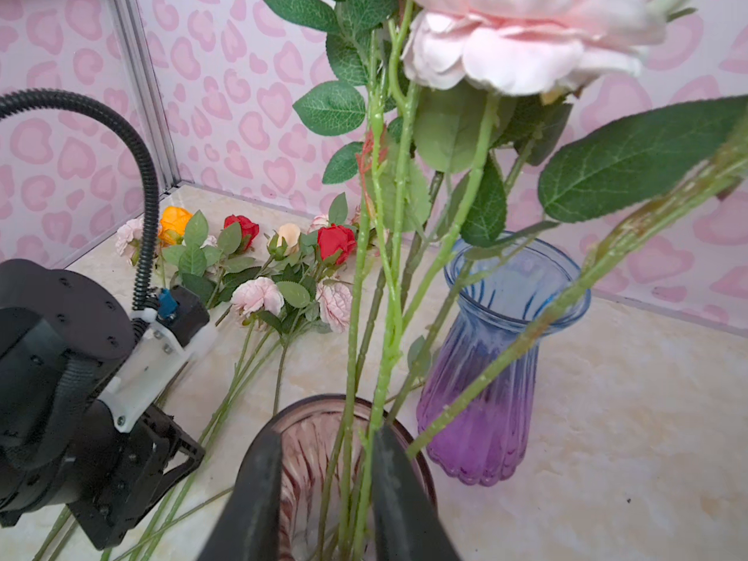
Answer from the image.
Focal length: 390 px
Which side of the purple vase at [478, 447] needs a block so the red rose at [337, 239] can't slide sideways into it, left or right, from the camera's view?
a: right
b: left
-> b
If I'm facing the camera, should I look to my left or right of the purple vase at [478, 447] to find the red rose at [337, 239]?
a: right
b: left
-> a
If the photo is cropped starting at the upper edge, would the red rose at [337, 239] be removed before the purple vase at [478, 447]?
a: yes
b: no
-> a
